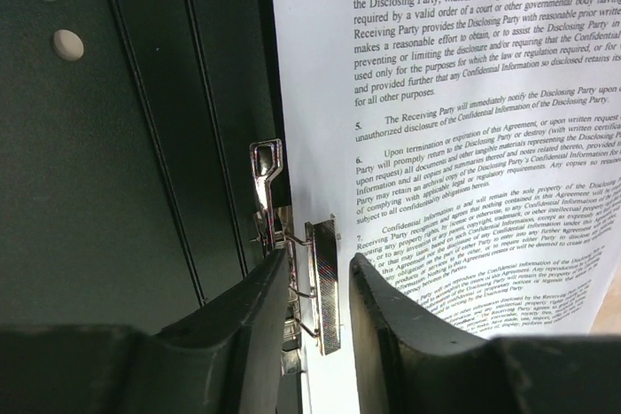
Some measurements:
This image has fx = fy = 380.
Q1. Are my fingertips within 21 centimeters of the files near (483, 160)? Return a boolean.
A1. true

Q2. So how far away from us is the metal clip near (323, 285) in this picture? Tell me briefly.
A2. 14.8 centimeters, roughly.

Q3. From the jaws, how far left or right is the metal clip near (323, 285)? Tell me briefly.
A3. Approximately 0.3 centimeters to the right.

